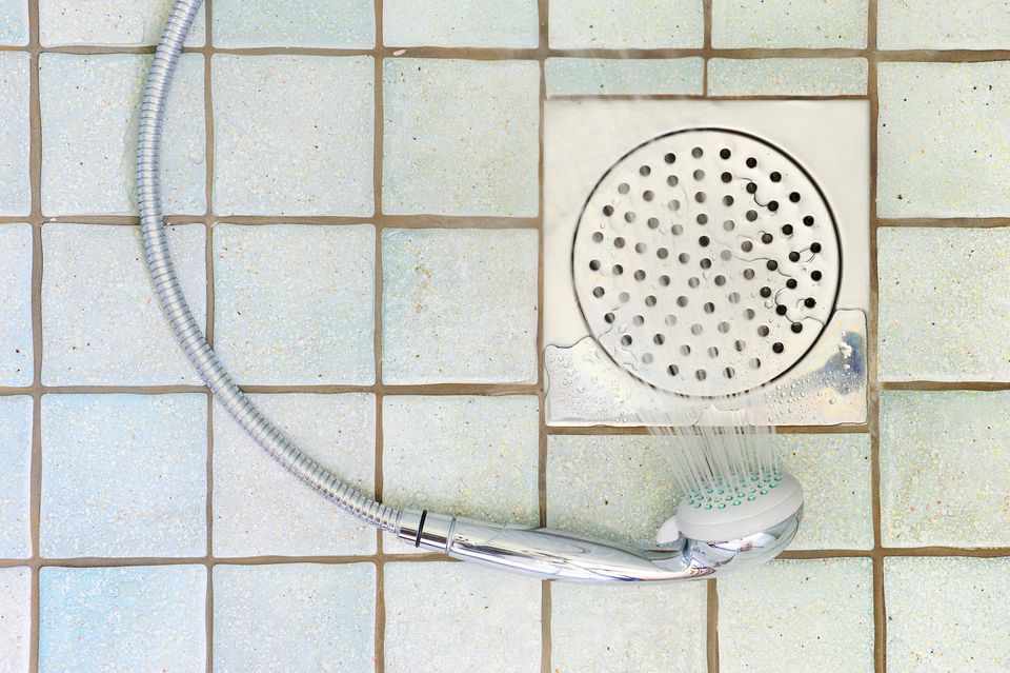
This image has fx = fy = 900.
How far from the camera would you say the square ceramic tile at [123, 475] is? -> 0.550 metres.
How far does the square drain surround at [705, 263] sit from the square ceramic tile at [123, 475]? -> 0.377 metres.
Estimate the camera's range to the square drain surround at [705, 263]. -> 0.546 metres.
Looking at this photo, what's the depth of the circular floor drain cover at [707, 261]? -> 0.546 metres.
what depth is the point at [370, 446] at -> 0.550 metres.
how far between the circular floor drain cover at [707, 261] and the point at [719, 42] -> 0.133 metres.
How far is the point at [675, 407] located from the point at [370, 446]? -> 0.188 metres.
